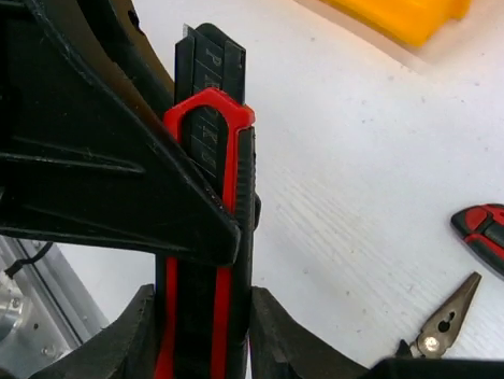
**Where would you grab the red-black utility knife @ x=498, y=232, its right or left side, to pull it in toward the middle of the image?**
left

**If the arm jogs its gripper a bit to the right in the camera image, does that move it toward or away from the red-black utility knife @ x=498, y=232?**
toward

